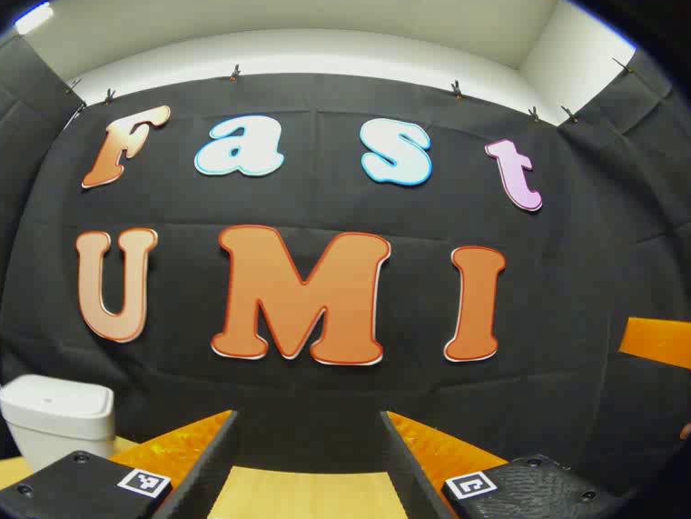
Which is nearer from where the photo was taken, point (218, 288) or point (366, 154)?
point (218, 288)

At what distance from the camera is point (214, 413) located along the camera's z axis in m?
0.565

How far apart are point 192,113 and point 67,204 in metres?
0.552

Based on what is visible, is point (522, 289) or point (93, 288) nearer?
point (93, 288)

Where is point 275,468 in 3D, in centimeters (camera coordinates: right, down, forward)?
(-16.7, 63.5, 57.1)

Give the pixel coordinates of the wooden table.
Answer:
[328, 515]

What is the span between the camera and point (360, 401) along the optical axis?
0.632 m

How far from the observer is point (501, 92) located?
947 millimetres

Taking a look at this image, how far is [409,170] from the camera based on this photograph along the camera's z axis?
0.747 meters

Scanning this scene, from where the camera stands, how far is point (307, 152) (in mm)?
722

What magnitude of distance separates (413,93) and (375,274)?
2.422 ft

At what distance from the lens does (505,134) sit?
85.8 centimetres

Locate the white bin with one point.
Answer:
[57,419]

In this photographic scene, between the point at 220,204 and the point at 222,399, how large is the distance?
546 mm

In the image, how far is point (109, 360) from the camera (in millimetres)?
542

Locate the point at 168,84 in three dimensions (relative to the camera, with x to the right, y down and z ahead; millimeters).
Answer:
(-650, -806, 778)

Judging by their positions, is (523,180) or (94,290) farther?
(523,180)

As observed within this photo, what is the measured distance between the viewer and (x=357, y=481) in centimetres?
58.6

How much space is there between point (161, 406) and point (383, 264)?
2.305 ft
